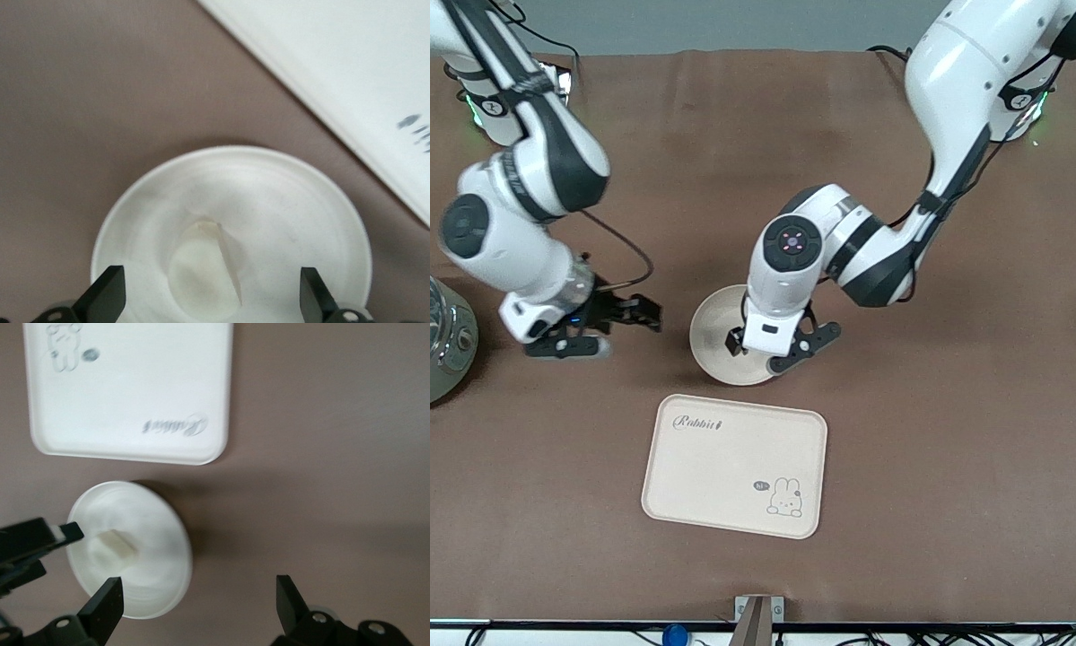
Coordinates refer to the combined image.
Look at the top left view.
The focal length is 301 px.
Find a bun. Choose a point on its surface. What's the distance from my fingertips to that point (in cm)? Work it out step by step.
Where the fingertips would meet: at (212, 285), depth ≈ 16.4 cm
Bun: at (206, 272), depth ≈ 20.4 cm
Forward = object depth − fingertip depth = 20.4 − 16.4 = 4.0 cm
Right of the fingertips ≈ -0.7 cm
Down from the fingertips ≈ 0.7 cm
Total distance = √(forward² + right² + down²) = √(4.0² + (-0.7)² + 0.7²) = 4.1 cm
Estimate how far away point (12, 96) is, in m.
0.201
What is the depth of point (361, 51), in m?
0.202
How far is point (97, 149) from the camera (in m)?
0.213
